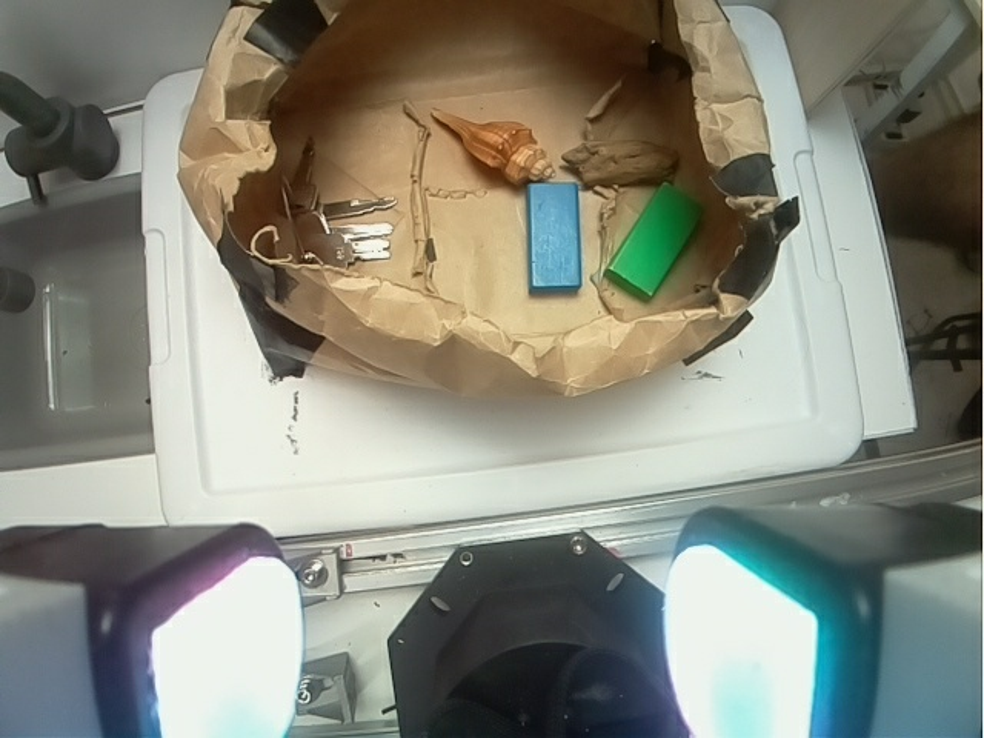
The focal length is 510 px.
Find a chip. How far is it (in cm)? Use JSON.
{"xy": [621, 159], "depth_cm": 29.1}
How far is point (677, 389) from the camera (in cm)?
28.9
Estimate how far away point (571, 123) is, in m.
0.303
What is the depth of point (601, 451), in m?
0.287
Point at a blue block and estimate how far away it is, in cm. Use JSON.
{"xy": [552, 236], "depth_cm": 28.9}
